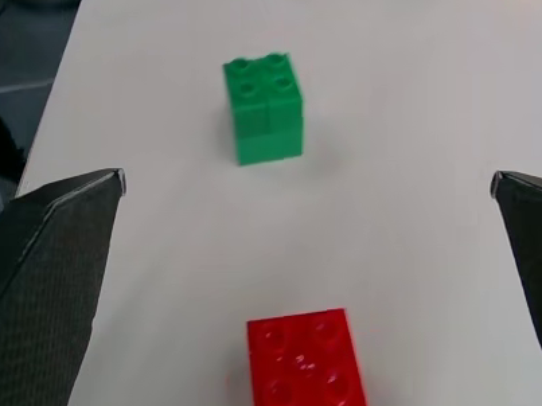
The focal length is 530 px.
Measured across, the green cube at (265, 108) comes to 3.0 cm.
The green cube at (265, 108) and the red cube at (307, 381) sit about 11.1 cm from each other.
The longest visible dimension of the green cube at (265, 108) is 4.7 cm.
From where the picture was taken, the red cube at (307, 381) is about 14.7 cm away.
